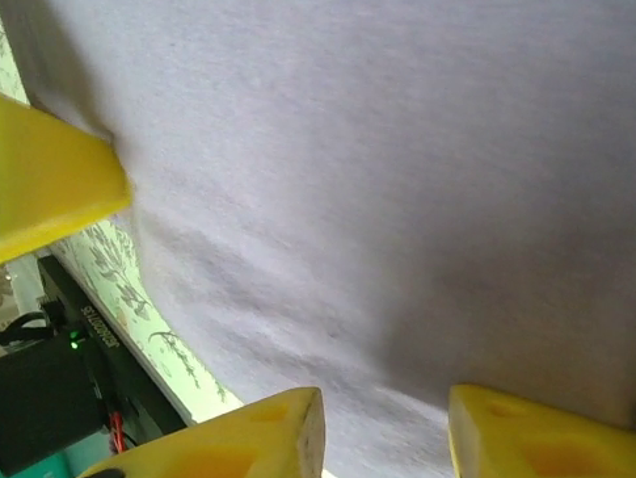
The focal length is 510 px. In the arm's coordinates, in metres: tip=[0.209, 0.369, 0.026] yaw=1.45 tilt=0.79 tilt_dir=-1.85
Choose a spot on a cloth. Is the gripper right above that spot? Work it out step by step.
Cloth: at (421, 135)
Going straight down, the gripper lands at: (439, 375)
Gap right in the picture ~ -0.005 m
Gap up in the picture ~ 0.048 m
Picture right, in the arm's axes = (cos(yaw), sin(yaw)) = (cos(1.45), sin(1.45)) = (0.121, 0.993)
Picture up, in the arm's axes = (-sin(yaw), cos(yaw)) = (-0.993, 0.121)
Move = gap right * picture right + gap up * picture up = -0.005 * (0.121, 0.993) + 0.048 * (-0.993, 0.121) = (-0.048, 0.001) m
Goal = tip + move = (0.209, 0.369) + (-0.048, 0.001) = (0.161, 0.370) m
Distance to move = sqrt((-0.048)**2 + 0.001**2) = 0.048 m
Lined up (within 0.02 m)? 0.048 >= 0.02, so no
